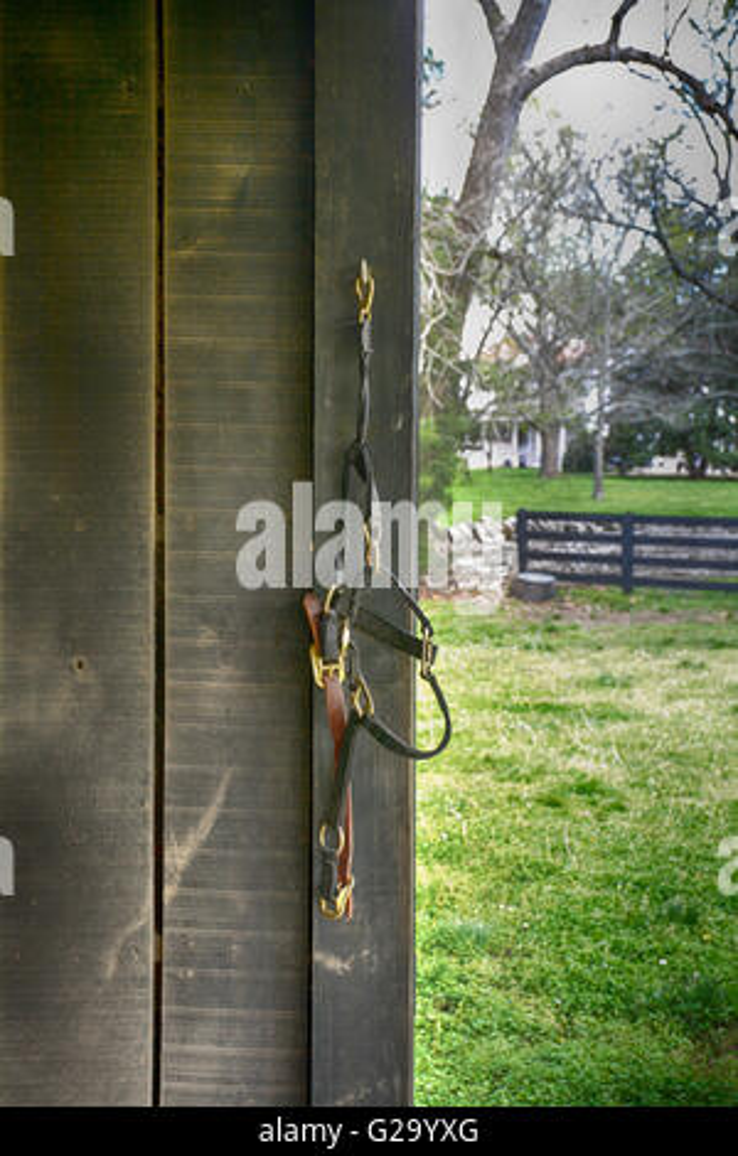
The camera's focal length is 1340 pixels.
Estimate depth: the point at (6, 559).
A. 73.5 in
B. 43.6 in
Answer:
A
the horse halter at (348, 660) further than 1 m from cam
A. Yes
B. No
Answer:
A
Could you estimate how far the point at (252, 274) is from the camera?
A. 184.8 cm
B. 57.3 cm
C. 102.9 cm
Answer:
A
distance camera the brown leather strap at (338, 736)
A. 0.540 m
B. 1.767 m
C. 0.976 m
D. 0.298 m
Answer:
B
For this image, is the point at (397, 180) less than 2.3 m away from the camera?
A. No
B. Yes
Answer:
B
